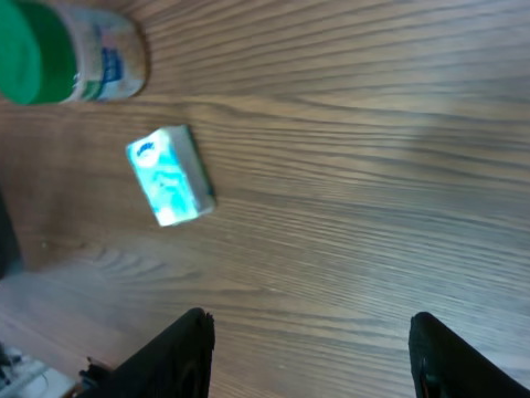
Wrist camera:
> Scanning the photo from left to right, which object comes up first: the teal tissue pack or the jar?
the jar
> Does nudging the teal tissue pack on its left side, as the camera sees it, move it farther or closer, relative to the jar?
farther
